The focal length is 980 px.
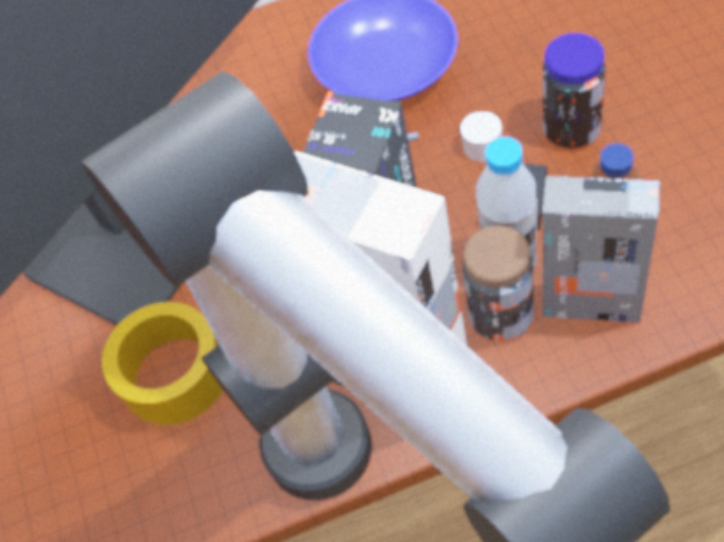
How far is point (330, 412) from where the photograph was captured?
31.09 inches

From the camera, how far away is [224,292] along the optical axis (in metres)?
0.54

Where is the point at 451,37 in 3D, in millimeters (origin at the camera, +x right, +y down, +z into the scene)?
(99, -253, 1078)

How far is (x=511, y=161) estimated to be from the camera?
0.81m

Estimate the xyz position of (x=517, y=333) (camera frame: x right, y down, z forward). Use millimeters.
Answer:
(142, 57, 888)

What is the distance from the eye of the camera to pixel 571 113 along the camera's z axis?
958mm

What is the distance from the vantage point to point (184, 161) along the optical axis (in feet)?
1.47

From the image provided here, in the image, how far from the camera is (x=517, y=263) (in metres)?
0.82

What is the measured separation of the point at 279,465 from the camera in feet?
2.73

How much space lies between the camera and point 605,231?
2.547 feet

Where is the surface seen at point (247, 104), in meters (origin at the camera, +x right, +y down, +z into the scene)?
(-0.051, -0.076, 0.458)

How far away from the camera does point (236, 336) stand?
1.971 feet
